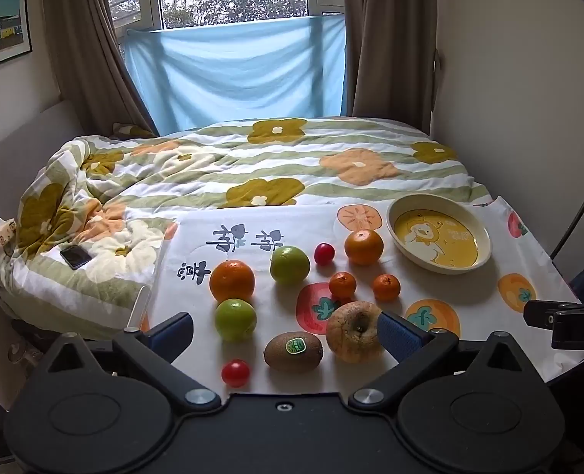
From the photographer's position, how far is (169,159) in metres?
1.111

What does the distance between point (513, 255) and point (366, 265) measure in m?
0.313

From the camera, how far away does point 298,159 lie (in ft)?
3.496

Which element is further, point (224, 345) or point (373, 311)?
point (224, 345)

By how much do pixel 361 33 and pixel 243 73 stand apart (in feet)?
2.358

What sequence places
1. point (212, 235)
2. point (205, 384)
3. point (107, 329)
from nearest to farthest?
point (205, 384), point (212, 235), point (107, 329)

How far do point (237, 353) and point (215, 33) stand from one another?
165.6 cm

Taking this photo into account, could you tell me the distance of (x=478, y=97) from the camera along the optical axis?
999 millimetres

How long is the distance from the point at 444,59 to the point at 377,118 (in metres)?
0.547

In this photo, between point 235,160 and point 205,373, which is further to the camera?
point 235,160

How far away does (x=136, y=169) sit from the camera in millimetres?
1064

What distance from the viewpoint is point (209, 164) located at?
109.8cm

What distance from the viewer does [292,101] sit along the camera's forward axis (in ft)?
5.260

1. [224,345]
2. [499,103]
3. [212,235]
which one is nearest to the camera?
[224,345]

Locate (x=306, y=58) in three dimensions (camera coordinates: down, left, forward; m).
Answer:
(-1.048, -0.090, 1.441)

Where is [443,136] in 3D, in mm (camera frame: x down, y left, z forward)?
(-570, -849, 1369)

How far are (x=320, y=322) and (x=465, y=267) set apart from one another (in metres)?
0.261

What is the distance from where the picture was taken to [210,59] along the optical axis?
4.521 feet

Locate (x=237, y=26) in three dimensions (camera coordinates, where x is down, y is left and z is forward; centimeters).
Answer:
(-119.3, 29.7, 127.1)

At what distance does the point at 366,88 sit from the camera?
141.3 cm

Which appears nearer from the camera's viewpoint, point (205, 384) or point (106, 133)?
point (205, 384)

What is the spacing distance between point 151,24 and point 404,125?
1.579 m

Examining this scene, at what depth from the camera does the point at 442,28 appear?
41.80 inches
